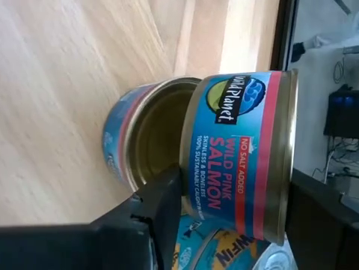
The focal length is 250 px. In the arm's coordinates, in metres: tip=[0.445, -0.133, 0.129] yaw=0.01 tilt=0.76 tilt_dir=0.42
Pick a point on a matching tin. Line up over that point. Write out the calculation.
Matching tin: pixel (140, 142)
Where the gripper would land: (134, 151)
Error right in the image ≈ -0.018 m, ignoring height (the point only appears right of the landing spot because of the viewpoint)
Error up in the image ≈ 0.012 m
Image right, in the arm's axes = (cos(yaw), sin(yaw)) = (cos(0.01), sin(0.01)) = (1.000, 0.010)
Image up, in the arm's axes = (-sin(yaw), cos(yaw)) = (-0.010, 1.000)
Move = error right × image right + error up × image up = -0.018 × (1.000, 0.010) + 0.012 × (-0.010, 1.000) = (-0.018, 0.012) m
Goal = tip + move = (0.445, -0.133) + (-0.018, 0.012) = (0.427, -0.121) m
Distance to move = √((-0.018)² + 0.012²) = 0.022 m
Lined up already (within 0.02 m)? 0.022 ≥ 0.02, so no
